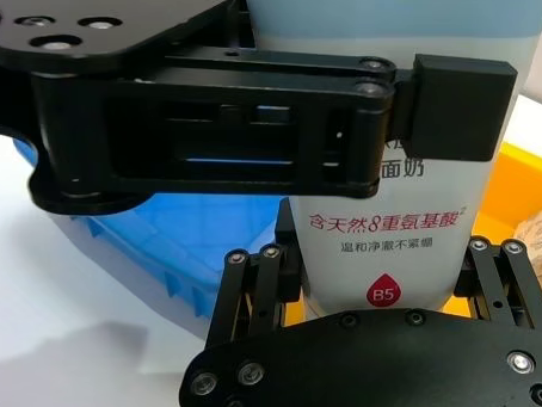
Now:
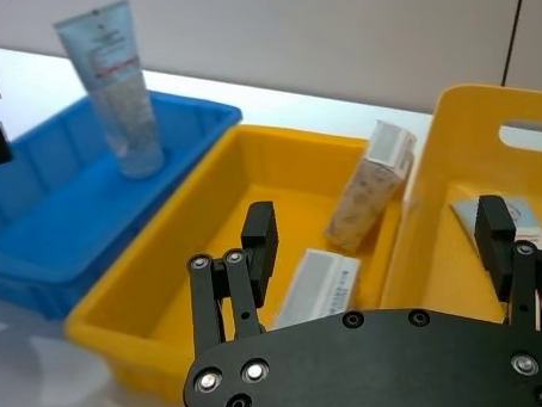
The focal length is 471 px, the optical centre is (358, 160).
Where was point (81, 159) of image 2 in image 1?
hidden
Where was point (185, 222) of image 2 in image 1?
hidden
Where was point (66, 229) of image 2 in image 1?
hidden
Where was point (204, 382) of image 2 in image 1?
on the gripper
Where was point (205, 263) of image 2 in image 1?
on the gripper
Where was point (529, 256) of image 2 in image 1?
on the gripper
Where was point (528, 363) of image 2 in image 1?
on the gripper
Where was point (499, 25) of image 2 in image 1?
out of view
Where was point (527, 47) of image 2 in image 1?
out of view
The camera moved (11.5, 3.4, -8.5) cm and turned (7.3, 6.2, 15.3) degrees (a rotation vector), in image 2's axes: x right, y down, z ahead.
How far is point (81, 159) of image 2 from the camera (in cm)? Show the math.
Match in image 1: hidden, so can't triangulate
Depth by eye ≈ 47.7 cm
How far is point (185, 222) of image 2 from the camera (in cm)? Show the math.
Match in image 1: hidden, so can't triangulate
Depth by eye ≈ 36.8 cm
